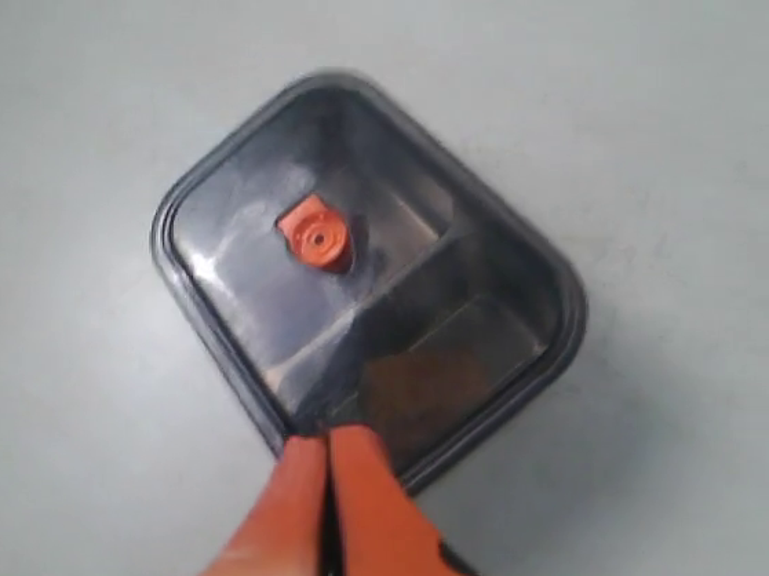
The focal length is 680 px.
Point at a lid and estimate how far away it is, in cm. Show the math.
Position in the image: (357, 283)
Opposite edges: (237, 390), (479, 181)
Size in pixels = √((479 − 237)² + (390 − 181)²) = 320 px
Real size ≈ 15.6 cm
Distance = focal length × real size / size in pixels = 680 × 15.6 / 320 = 33.1 cm
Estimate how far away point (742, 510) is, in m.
0.302
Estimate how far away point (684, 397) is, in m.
0.328
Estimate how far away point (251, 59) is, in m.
0.522
